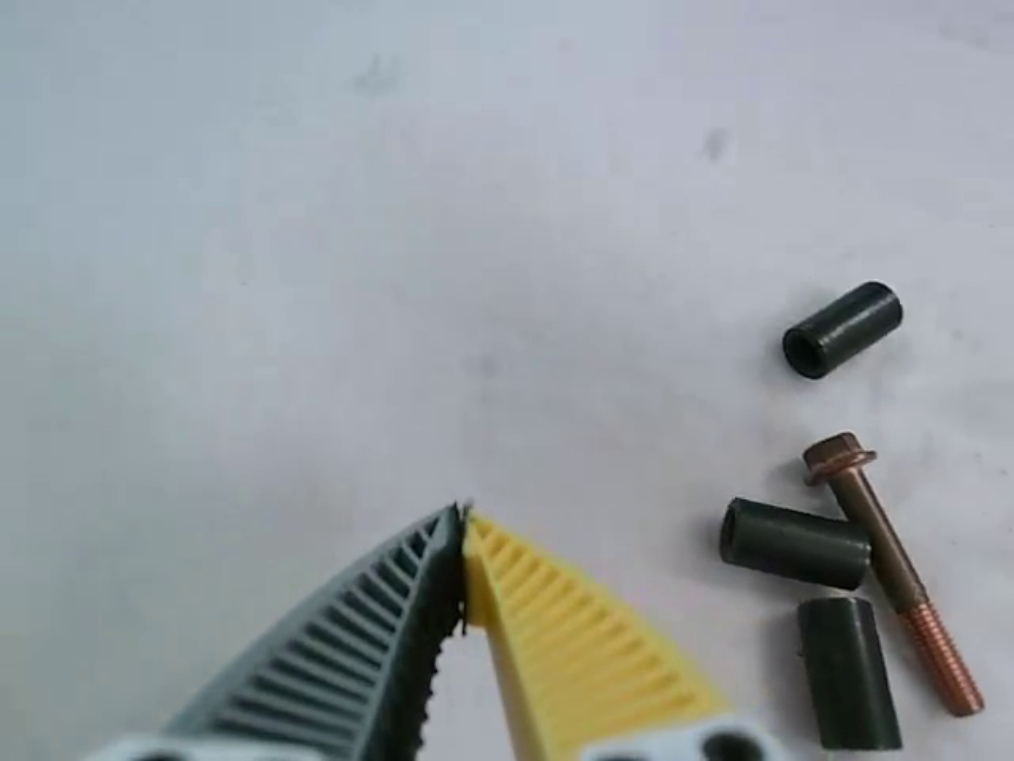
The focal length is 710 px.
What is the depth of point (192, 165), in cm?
26.0
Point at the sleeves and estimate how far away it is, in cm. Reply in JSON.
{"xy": [794, 541], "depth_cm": 18.9}
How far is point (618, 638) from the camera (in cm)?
9.7
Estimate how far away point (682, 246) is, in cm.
24.5
